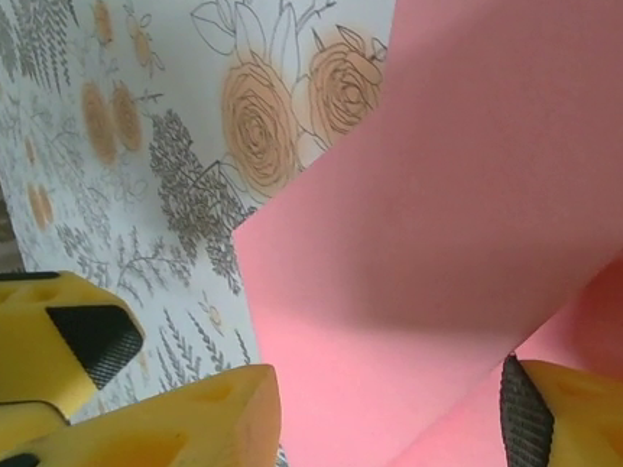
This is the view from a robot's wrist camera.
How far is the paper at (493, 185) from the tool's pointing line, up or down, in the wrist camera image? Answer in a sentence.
In the end effector frame, the vertical misalignment between the approach axis and the paper at (493, 185) is 0.031 m up.
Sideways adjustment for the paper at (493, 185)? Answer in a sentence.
With respect to the gripper tips, the lateral displacement of the paper at (493, 185) is 0.016 m to the right.
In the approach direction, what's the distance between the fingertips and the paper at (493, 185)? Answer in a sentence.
The paper at (493, 185) lies ahead of the gripper tips, along the gripper axis, by 0.012 m.
